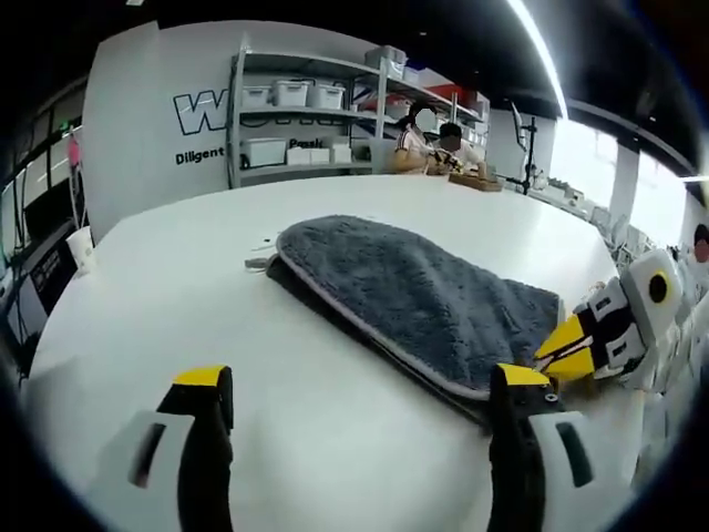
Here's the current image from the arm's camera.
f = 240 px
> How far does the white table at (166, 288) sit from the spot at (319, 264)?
~21.3 centimeters
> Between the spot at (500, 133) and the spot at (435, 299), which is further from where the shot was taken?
the spot at (500, 133)
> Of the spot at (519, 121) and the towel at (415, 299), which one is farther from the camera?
the spot at (519, 121)
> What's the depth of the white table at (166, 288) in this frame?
~22.9 centimeters
